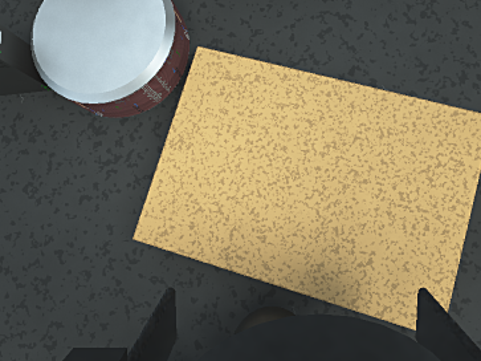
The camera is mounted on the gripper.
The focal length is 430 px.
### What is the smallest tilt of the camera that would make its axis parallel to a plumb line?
About 14 deg.

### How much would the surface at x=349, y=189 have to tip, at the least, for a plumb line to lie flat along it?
About 90 deg.

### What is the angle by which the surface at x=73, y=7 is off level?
About 0 deg.

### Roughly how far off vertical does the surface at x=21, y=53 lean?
About 0 deg.

